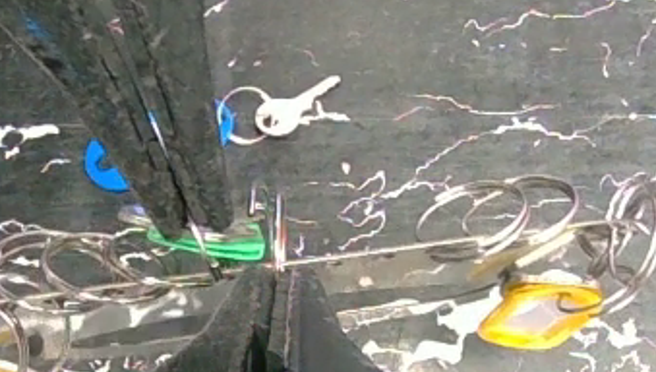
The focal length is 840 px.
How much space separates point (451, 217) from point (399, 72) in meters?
0.054

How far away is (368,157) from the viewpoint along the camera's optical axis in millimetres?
277

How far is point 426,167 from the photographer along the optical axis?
0.909 feet

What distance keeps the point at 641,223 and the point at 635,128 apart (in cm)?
3.6

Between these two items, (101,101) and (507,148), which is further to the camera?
(507,148)

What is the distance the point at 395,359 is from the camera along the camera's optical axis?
0.257 m

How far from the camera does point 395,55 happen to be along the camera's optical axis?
29.0 cm

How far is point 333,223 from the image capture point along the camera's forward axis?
26.9 centimetres

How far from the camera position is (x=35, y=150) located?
0.270 meters

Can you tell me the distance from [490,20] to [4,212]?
17.6cm

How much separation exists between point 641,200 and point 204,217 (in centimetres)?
18.7

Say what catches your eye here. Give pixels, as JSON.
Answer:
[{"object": "green key", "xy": [200, 239]}]

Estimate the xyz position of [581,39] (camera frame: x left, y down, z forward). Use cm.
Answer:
(-9.0, -5.2, 29.7)

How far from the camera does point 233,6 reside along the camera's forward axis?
0.292m

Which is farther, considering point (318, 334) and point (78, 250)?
point (78, 250)

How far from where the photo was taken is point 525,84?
290 millimetres

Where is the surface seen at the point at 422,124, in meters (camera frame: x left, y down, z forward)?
(-0.032, -0.020, 0.282)

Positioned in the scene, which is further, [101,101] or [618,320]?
[618,320]
